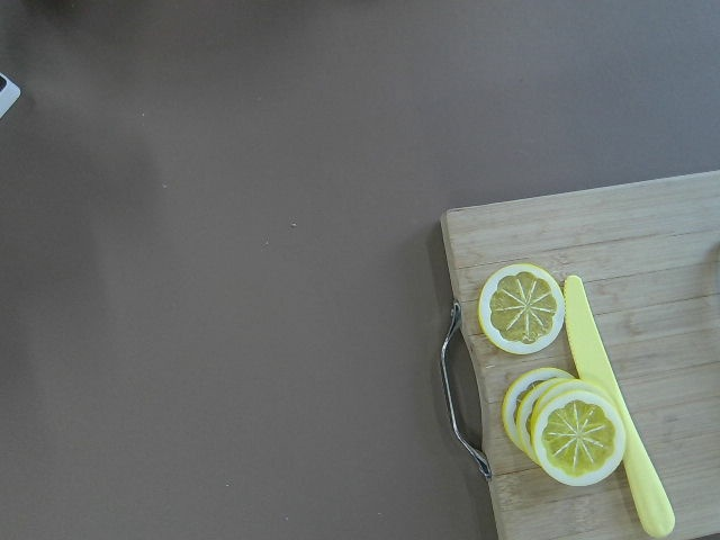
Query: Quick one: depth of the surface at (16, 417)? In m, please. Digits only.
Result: 0.326
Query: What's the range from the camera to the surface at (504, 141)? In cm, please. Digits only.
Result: 37.9
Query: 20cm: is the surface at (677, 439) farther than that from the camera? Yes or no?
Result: yes
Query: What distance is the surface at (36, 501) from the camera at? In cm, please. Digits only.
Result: 32.0
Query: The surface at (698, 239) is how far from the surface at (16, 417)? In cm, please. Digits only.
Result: 46.9
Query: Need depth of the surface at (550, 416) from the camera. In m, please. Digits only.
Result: 0.321
